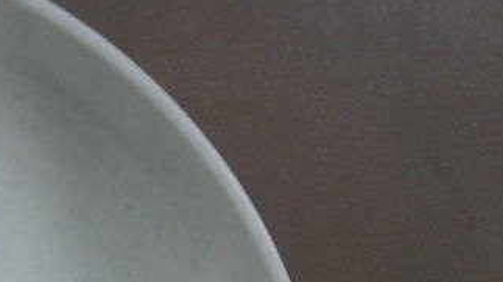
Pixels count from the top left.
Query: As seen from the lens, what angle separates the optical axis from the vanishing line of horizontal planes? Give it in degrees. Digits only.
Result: 80
